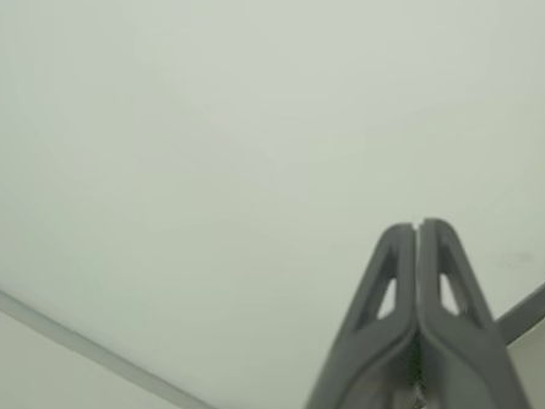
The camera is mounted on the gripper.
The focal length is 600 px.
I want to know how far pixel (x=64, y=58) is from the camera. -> Around 86.6 centimeters
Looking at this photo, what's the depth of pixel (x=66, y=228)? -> Around 101.7 centimeters
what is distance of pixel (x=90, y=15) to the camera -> Around 82.5 centimeters
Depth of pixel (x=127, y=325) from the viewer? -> Around 110.5 centimeters
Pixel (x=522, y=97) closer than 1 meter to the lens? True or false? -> True
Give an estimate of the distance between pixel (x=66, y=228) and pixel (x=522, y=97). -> Around 70.9 centimeters
